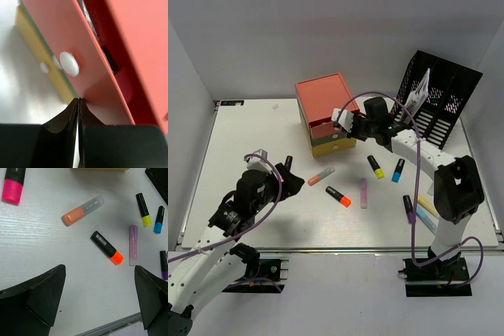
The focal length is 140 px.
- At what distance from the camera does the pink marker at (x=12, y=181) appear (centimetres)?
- approx. 23.5 centimeters
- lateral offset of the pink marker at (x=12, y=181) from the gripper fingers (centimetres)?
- left by 14.9 centimeters
